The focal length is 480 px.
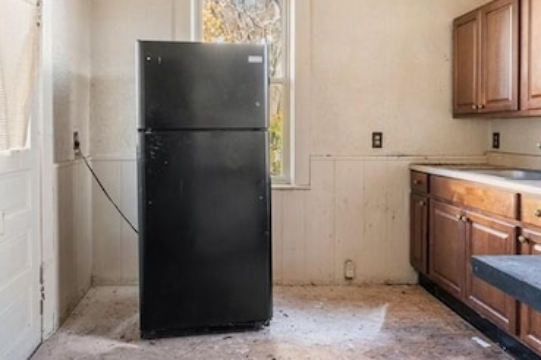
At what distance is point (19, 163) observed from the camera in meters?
2.21

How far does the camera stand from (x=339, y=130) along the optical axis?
3.62 meters

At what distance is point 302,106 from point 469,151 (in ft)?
4.23

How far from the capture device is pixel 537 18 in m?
2.70

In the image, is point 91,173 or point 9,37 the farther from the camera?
point 91,173

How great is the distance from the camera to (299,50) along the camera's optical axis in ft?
11.5

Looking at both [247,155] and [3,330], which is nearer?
[3,330]

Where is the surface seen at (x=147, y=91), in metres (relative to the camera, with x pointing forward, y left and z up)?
(2.54, 0.67, 0.48)

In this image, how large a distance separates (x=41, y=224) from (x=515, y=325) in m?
2.41

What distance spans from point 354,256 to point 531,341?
144 cm

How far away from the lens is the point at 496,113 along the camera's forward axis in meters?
3.13

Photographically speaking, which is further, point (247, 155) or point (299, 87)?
point (299, 87)

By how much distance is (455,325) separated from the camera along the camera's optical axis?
301cm

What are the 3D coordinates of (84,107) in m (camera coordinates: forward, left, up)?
(3.25, 1.30, 0.51)

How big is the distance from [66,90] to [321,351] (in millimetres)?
2113

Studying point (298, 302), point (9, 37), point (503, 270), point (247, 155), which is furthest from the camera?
point (298, 302)

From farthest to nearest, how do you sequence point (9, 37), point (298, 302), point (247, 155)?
point (298, 302) > point (247, 155) > point (9, 37)

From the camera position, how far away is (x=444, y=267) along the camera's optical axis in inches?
126

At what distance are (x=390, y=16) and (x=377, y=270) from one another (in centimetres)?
187

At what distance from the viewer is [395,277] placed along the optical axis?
373 centimetres

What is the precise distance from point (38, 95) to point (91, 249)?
1436 mm

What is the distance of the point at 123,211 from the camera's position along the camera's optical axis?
136 inches

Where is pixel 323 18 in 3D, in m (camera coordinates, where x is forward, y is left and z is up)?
(3.53, -0.38, 1.19)
